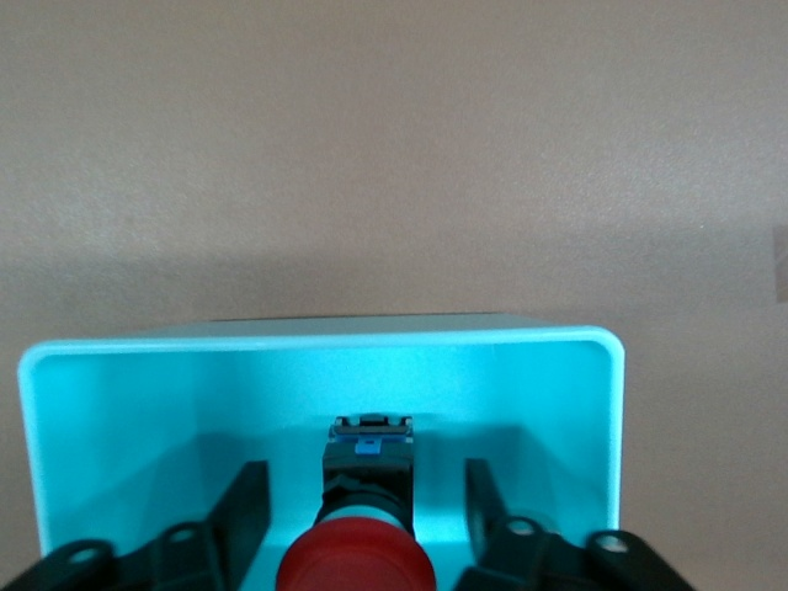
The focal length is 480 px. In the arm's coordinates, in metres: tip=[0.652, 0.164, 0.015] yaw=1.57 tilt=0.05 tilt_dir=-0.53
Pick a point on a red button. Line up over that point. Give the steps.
Red button: at (358, 560)
Spot straight below the gripper: (372, 452)
Offset right in the picture: about 0.003 m
Offset up in the picture: about 0.011 m (measured in the arm's xy plane; from this camera angle, the point appears below the landing spot)
Picture right, in the arm's axes = (cos(yaw), sin(yaw)) = (cos(1.57), sin(1.57)) = (0.001, 1.000)
Picture up, in the arm's axes = (-sin(yaw), cos(yaw)) = (-1.000, 0.001)
Move = offset right * picture right + offset up * picture up = 0.003 * (0.001, 1.000) + 0.011 * (-1.000, 0.001) = (-0.011, 0.003) m
Goal = tip + move = (0.652, 0.164) + (-0.011, 0.003) = (0.641, 0.167) m
Distance to move = sqrt((-0.011)^2 + 0.003^2) = 0.011 m
Already lined up (within 0.02 m)? 0.011 < 0.02, so yes
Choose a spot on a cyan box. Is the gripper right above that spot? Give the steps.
Cyan box: at (148, 406)
Spot straight below the gripper: (372, 452)
Offset right in the picture: about -0.071 m
Offset up in the picture: about 0.030 m
Picture right, in the arm's axes = (cos(yaw), sin(yaw)) = (cos(1.57), sin(1.57)) = (0.001, 1.000)
Picture up, in the arm's axes = (-sin(yaw), cos(yaw)) = (-1.000, 0.001)
Move = offset right * picture right + offset up * picture up = -0.071 * (0.001, 1.000) + 0.030 * (-1.000, 0.001) = (-0.030, -0.071) m
Goal = tip + move = (0.652, 0.164) + (-0.030, -0.071) = (0.622, 0.093) m
Distance to move = sqrt((-0.030)^2 + (-0.071)^2) = 0.077 m
Lined up (within 0.02 m)? 0.077 >= 0.02, so no
